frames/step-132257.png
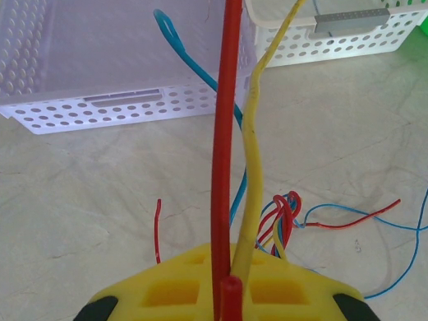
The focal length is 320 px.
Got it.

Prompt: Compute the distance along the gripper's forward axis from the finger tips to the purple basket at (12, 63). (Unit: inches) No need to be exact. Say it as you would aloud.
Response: Ten inches.

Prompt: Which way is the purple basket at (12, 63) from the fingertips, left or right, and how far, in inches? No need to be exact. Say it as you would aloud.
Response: Left by nine inches.

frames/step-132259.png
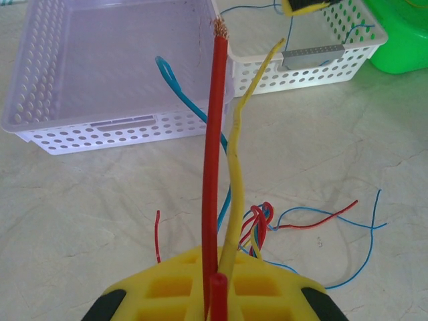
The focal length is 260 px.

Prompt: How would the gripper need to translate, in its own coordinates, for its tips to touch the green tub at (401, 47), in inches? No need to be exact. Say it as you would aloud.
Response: Right by ten inches, then up by two inches, then forward by twelve inches.

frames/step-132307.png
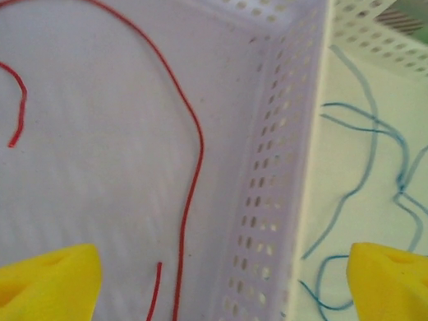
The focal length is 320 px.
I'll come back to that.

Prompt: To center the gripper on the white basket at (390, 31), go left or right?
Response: Right.

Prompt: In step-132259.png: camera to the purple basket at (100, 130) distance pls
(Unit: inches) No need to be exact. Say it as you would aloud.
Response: Twelve inches.

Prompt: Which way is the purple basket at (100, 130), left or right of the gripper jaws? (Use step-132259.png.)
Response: Left.

